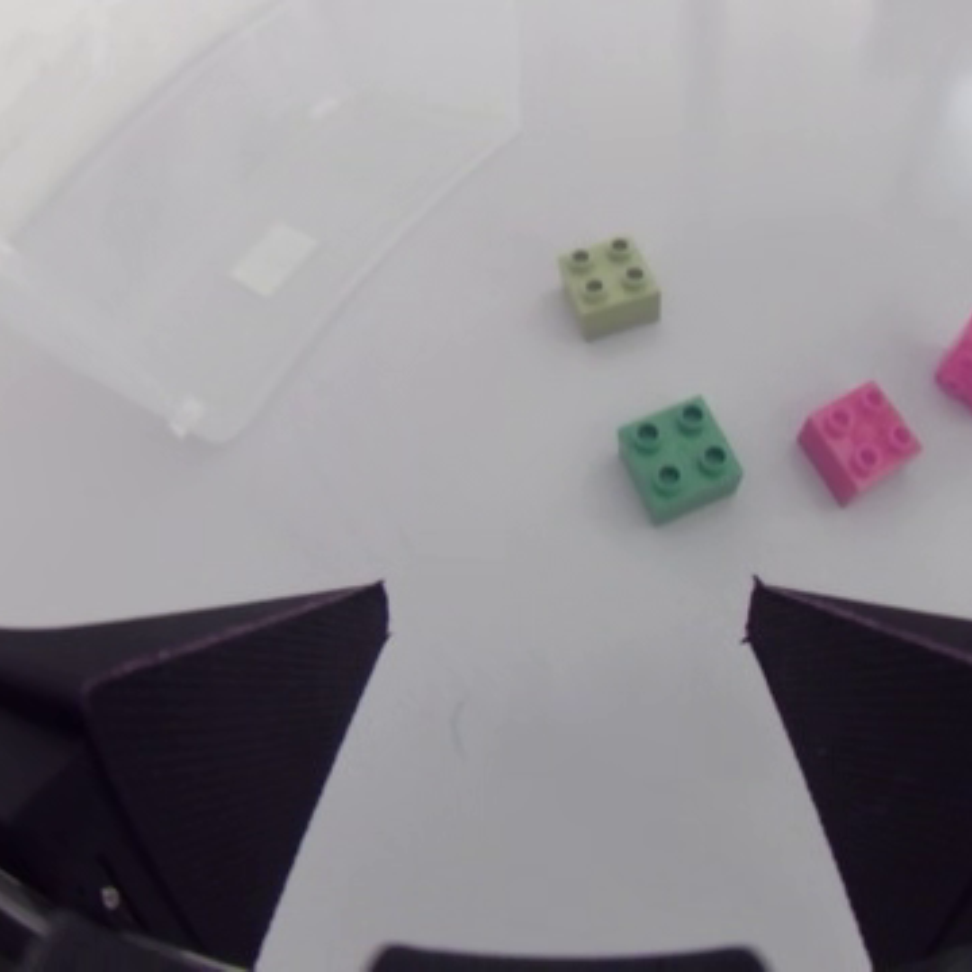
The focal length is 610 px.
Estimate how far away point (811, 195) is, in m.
0.259
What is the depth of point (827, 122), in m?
0.282
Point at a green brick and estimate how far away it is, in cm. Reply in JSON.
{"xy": [679, 457], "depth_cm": 19.3}
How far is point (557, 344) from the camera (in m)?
0.238
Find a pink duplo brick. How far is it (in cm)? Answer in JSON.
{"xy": [857, 441], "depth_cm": 19.0}
